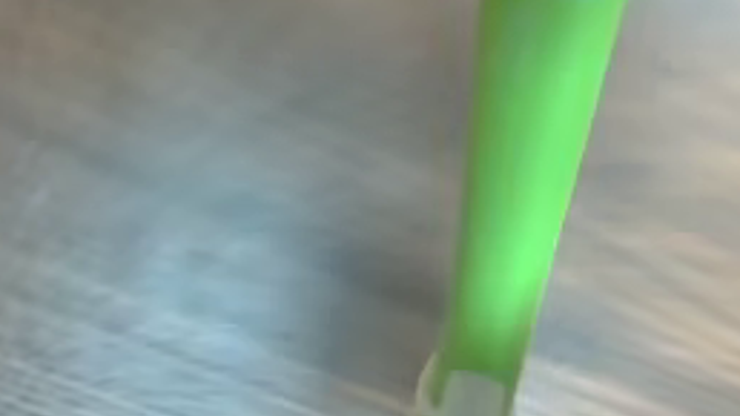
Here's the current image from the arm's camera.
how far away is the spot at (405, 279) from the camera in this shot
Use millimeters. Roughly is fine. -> 151
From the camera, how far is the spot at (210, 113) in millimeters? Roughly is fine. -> 141
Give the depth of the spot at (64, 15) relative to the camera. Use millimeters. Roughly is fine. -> 136
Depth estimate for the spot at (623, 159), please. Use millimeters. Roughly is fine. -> 138
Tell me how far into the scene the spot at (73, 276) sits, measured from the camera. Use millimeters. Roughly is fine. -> 157
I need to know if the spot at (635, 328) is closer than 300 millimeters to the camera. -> Yep
